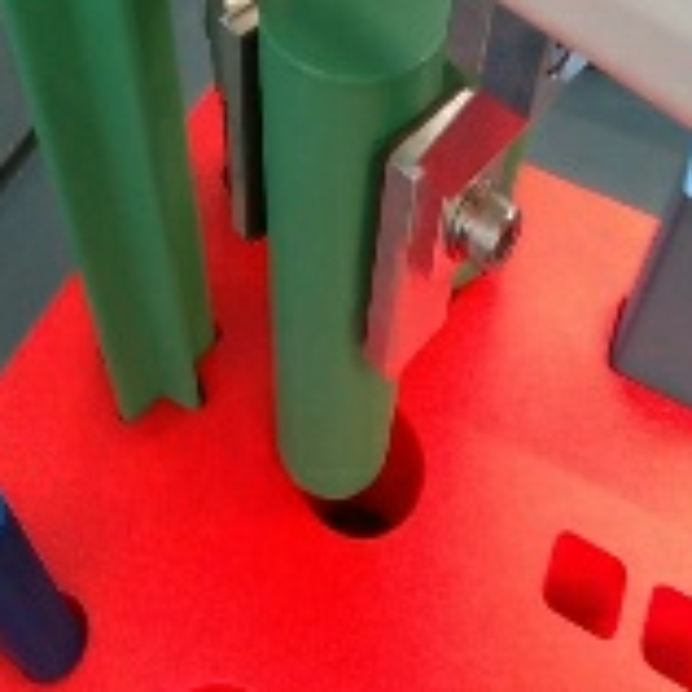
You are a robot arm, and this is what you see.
> Of the point at [427, 422] and the star-topped peg at pixel [107, 146], which is a longer way from the camera?
The point at [427, 422].
> Of the point at [199, 418] and the point at [273, 278], which is a longer way from the camera?
The point at [199, 418].
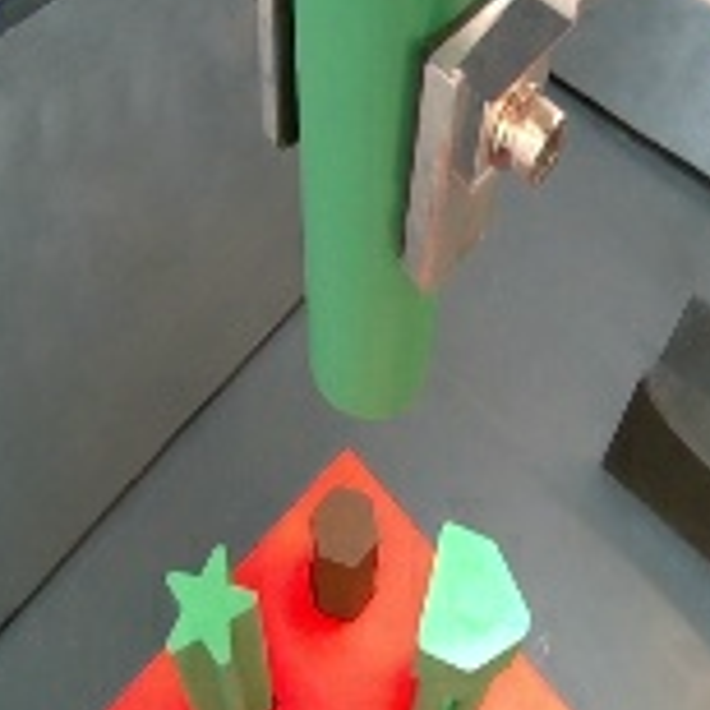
> Of the point at [274, 707] and the point at [620, 597], which is a longer way from the camera?
The point at [620, 597].
> Of the brown peg at pixel [343, 555] and the point at [94, 597], which is a longer way from the camera?
The point at [94, 597].
